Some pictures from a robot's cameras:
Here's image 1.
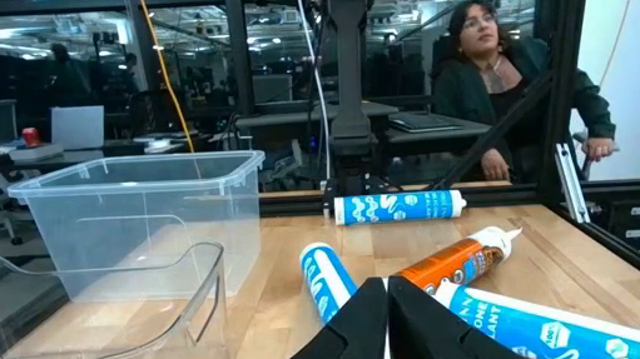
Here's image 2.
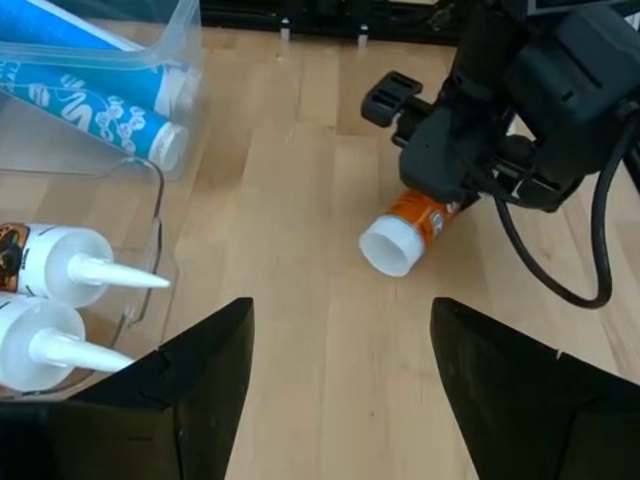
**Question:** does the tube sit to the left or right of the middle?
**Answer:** left

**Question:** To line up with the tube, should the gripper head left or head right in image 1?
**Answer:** right

